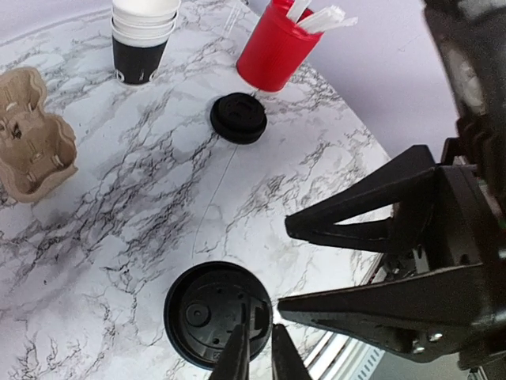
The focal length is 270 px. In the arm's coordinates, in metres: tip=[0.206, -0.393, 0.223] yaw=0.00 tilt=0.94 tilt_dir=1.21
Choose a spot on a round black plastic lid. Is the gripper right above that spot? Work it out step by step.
Round black plastic lid: pixel (206, 300)
Going straight down, the gripper lands at: (202, 321)
Error right in the picture ≈ 0.003 m
Error up in the picture ≈ 0.015 m
Picture right, in the arm's axes = (cos(yaw), sin(yaw)) = (cos(0.00), sin(0.00)) = (1.000, 0.000)
Picture up, in the arm's axes = (-sin(yaw), cos(yaw)) = (0.000, 1.000)
Move = error right * picture right + error up * picture up = 0.003 * (1.000, 0.000) + 0.015 * (0.000, 1.000) = (0.003, 0.015) m
New position = tip + move = (0.206, -0.393) + (0.003, 0.015) = (0.209, -0.378) m
Length of the move = sqrt(0.003^2 + 0.015^2) = 0.015 m
Lined up (within 0.02 m)? 0.015 < 0.02, so yes
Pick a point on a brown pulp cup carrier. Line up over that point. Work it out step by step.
Brown pulp cup carrier: pixel (37, 146)
Going straight down, the gripper lands at: (202, 321)
Error right in the picture ≈ -0.208 m
Error up in the picture ≈ 0.172 m
Picture right, in the arm's axes = (cos(yaw), sin(yaw)) = (cos(0.00), sin(0.00)) = (1.000, 0.000)
Picture up, in the arm's axes = (-sin(yaw), cos(yaw)) = (0.000, 1.000)
Move = error right * picture right + error up * picture up = -0.208 * (1.000, 0.000) + 0.172 * (0.000, 1.000) = (-0.208, 0.172) m
New position = tip + move = (0.206, -0.393) + (-0.208, 0.172) = (-0.002, -0.221) m
Length of the move = sqrt((-0.208)^2 + 0.172^2) = 0.270 m
Lined up already (within 0.02 m)? 0.270 >= 0.02, so no
